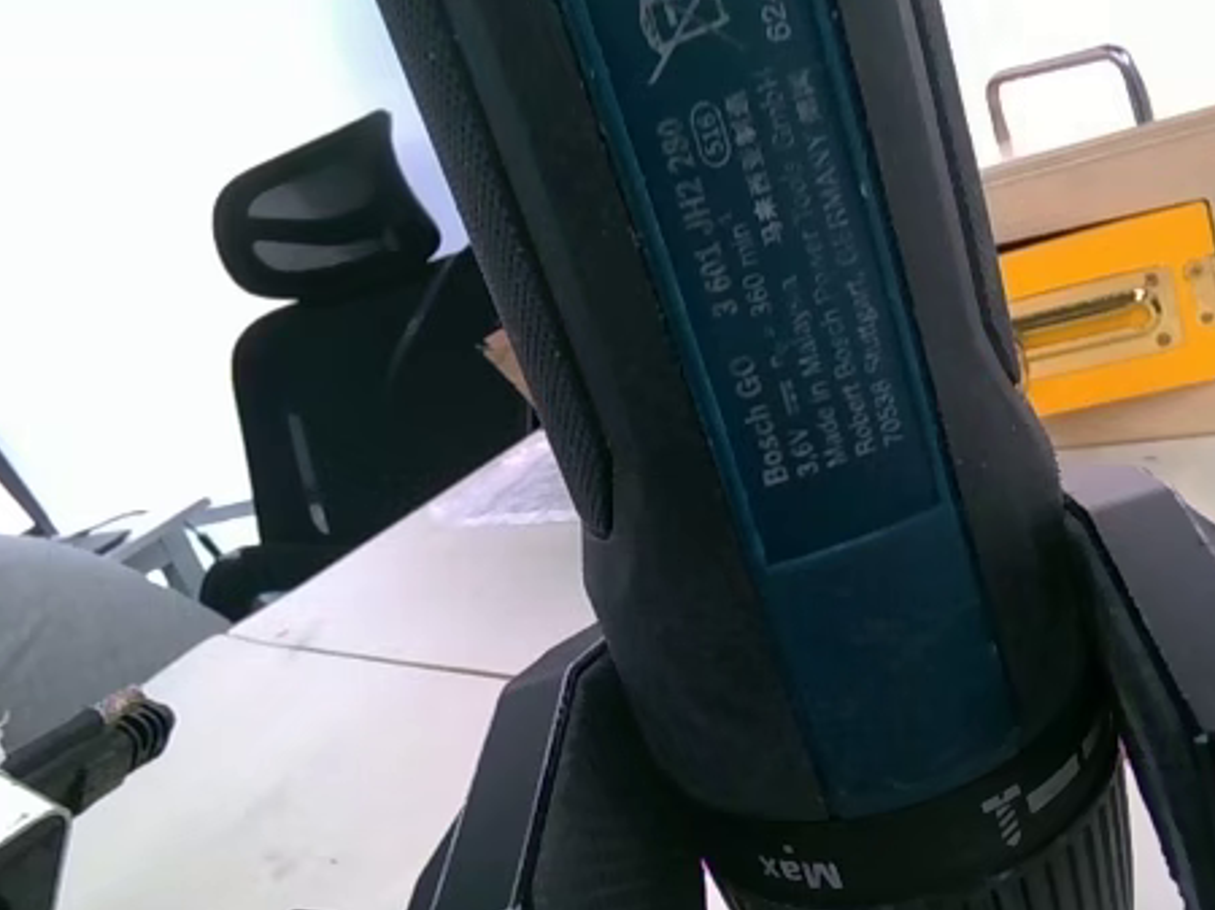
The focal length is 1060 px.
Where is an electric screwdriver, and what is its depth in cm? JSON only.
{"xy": [695, 114], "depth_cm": 5.8}
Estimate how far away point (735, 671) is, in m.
0.068
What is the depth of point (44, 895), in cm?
14.4
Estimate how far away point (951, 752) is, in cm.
7.0
